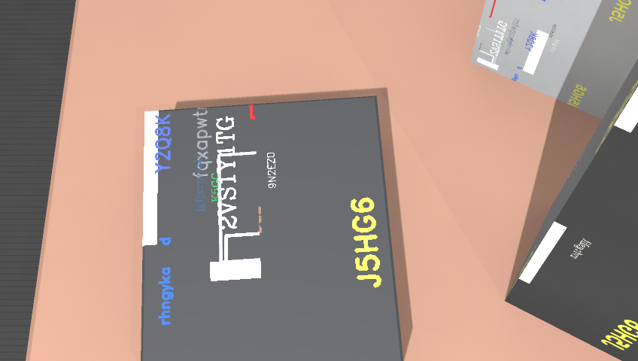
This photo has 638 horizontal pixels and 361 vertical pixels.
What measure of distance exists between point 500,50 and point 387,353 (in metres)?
0.11

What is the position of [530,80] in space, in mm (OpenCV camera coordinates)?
(73, -34, 306)

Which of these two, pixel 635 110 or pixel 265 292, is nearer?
pixel 635 110

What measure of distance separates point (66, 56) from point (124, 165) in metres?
1.03

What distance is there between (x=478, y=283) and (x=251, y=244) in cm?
7.6

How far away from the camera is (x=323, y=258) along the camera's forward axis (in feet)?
0.84

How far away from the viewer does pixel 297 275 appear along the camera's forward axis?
254 mm

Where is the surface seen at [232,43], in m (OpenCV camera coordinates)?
(-0.031, -0.049, 0.320)

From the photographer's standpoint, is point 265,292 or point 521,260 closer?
point 265,292

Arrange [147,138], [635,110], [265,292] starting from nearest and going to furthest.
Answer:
1. [635,110]
2. [265,292]
3. [147,138]

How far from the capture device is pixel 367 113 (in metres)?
0.27

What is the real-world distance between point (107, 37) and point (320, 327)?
141mm

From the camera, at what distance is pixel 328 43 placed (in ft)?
1.05

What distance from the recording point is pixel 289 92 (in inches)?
12.27

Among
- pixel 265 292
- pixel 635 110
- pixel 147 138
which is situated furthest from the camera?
pixel 147 138

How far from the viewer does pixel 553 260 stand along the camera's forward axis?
23.4 cm

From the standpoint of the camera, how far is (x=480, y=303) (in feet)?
0.92

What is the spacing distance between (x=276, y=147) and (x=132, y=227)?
59 mm

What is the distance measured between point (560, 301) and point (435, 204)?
0.184 ft

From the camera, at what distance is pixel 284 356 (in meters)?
0.24

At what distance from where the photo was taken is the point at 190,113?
27.6cm

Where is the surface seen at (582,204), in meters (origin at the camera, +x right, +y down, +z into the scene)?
(0.059, 0.005, 0.200)
